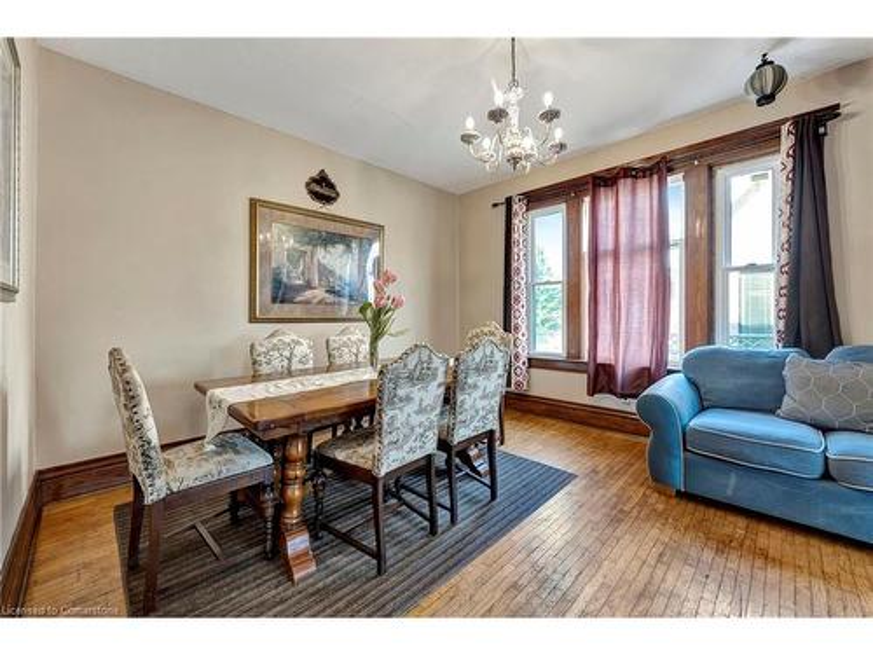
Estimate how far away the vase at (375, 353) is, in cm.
262.9
